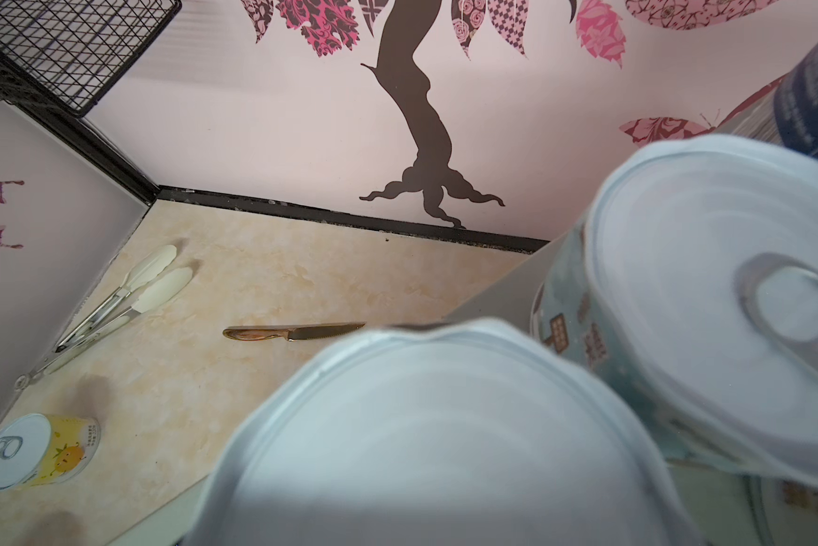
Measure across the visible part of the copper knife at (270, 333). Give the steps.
Real size ≈ 20.4 cm
Opposite edges: (223, 335), (354, 330)
Size in pixels = √((354 - 223)² + (335 - 330)²) = 131 px
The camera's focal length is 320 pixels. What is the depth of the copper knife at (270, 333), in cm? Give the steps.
Depth = focal length · real size / size in pixels = 320 · 20.4 / 131 = 49.8 cm
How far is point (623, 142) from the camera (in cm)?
39.9
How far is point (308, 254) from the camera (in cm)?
54.8
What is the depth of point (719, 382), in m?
0.060
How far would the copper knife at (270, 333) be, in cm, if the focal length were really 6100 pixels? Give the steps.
Depth = focal length · real size / size in pixels = 6100 · 20.4 / 131 = 949.9 cm
